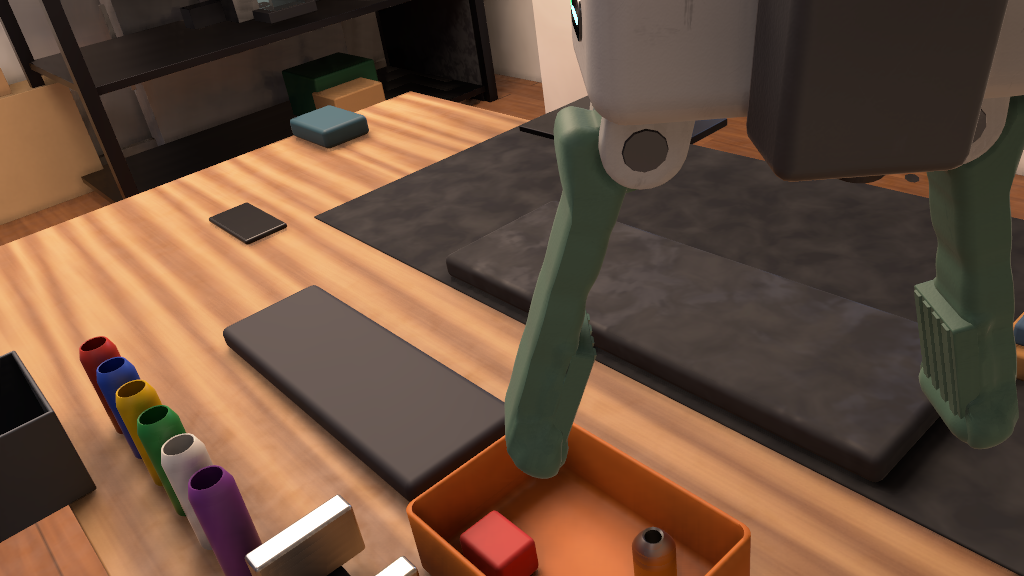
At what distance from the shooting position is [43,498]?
2.213 ft

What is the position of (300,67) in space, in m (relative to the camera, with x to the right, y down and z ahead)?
(-0.982, -1.024, 3.718)

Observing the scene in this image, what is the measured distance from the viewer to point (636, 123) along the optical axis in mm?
150

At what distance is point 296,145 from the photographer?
1.421 meters

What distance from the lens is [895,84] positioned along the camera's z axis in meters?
0.122

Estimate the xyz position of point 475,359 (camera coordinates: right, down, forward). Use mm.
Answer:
(-36, 71, 793)

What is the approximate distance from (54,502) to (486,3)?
3.756 metres

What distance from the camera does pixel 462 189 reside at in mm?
1147

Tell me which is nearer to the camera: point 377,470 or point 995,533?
point 995,533

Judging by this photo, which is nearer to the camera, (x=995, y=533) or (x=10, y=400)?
(x=995, y=533)

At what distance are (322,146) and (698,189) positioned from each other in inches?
26.70

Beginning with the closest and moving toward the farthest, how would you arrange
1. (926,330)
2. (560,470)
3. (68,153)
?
(926,330) < (560,470) < (68,153)

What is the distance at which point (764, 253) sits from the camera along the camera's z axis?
883mm

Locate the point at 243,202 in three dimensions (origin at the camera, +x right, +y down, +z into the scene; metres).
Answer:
(-0.412, -0.131, 1.227)

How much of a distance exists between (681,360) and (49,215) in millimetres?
3417

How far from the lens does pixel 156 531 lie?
25.58 inches

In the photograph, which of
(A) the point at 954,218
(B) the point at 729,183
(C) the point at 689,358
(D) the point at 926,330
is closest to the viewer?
(A) the point at 954,218

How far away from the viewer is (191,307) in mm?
964

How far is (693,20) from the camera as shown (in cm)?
13.7

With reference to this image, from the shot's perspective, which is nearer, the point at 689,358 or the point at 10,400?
the point at 689,358

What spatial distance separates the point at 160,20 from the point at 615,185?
3919mm

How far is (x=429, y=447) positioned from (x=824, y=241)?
0.509 m

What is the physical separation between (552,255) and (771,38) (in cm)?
7.4
